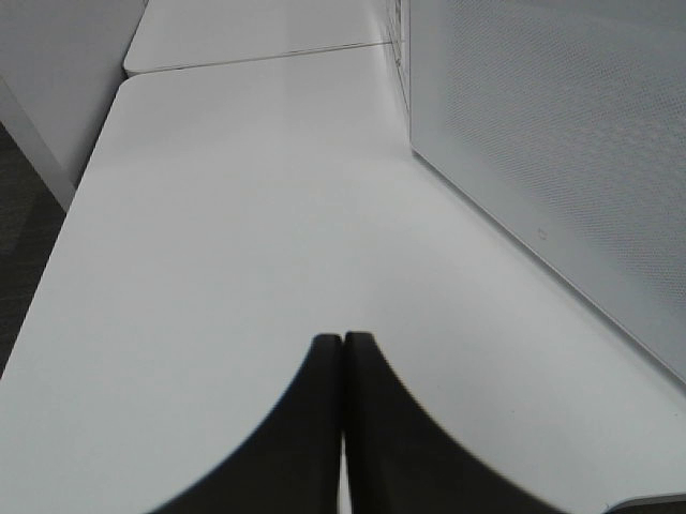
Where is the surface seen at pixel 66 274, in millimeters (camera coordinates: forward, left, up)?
(492, 253, -38)

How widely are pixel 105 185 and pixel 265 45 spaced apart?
0.31m

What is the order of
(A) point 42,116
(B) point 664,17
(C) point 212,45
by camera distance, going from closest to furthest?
(B) point 664,17 → (A) point 42,116 → (C) point 212,45

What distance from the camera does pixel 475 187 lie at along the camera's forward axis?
47.5 cm

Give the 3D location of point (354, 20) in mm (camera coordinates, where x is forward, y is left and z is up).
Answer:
(765, -19, 307)

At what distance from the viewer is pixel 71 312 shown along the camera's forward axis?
46.3 centimetres

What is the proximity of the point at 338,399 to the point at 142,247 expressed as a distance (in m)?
0.46

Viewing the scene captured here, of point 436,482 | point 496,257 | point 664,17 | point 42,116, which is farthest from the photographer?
point 42,116

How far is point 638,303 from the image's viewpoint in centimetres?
35.8

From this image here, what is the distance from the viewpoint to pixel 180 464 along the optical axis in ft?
1.19

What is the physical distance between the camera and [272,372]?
40.2 centimetres

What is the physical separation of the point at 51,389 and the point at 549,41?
0.43 meters

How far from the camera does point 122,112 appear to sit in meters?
0.67

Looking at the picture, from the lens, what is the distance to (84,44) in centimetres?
65.8

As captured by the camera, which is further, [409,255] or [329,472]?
[409,255]

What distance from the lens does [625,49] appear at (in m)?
0.28

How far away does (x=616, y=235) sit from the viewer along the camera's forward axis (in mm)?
345

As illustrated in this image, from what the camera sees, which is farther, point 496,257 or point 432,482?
point 496,257

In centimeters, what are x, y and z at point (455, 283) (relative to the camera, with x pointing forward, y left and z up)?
(43.8, -9.5, -4.1)

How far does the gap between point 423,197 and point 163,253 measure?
25.2 centimetres

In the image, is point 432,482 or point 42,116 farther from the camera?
point 42,116

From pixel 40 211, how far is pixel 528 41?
1.53 meters

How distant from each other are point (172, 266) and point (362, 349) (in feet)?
1.35
